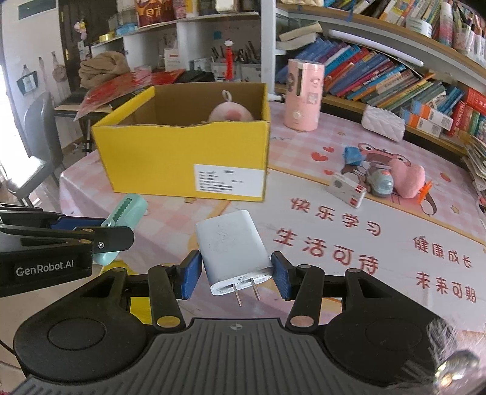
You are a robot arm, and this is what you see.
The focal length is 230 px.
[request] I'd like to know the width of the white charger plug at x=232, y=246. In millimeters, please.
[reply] 38mm
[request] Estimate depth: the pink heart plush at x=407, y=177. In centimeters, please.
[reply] 29.2cm
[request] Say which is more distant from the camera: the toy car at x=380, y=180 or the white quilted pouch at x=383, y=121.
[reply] the white quilted pouch
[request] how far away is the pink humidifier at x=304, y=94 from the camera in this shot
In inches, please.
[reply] 16.9in
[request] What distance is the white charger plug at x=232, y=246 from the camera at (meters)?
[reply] 0.137m
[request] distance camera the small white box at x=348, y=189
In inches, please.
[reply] 11.7in
